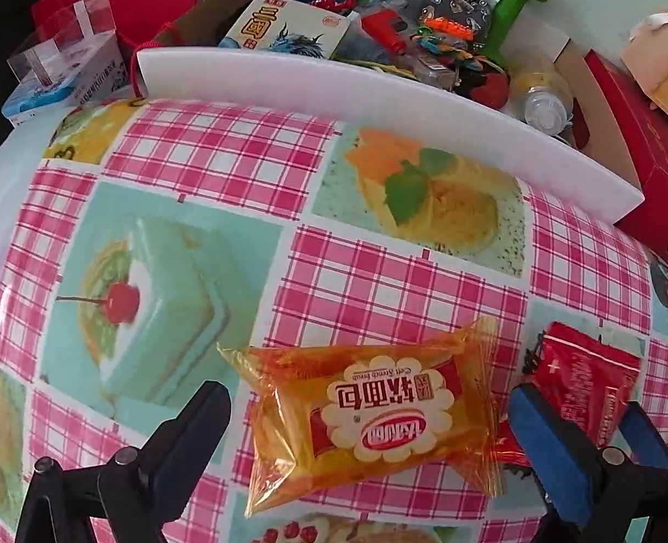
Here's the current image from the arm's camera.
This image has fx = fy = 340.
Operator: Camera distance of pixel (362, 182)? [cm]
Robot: The camera is separated from pixel (362, 182) by 16.8cm.
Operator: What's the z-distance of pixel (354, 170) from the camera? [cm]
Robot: Pixel (354, 170) sits 16.9cm from the camera.
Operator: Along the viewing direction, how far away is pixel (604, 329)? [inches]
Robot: The distance from the camera to pixel (604, 329) is 6.2in.
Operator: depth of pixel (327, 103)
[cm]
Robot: Looking through the camera, pixel (327, 103) is about 19.6cm away.
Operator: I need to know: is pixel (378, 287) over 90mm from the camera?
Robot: yes
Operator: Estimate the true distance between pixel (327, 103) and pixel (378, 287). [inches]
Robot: Going straight from pixel (327, 103) to pixel (378, 287) covers 4.9in.
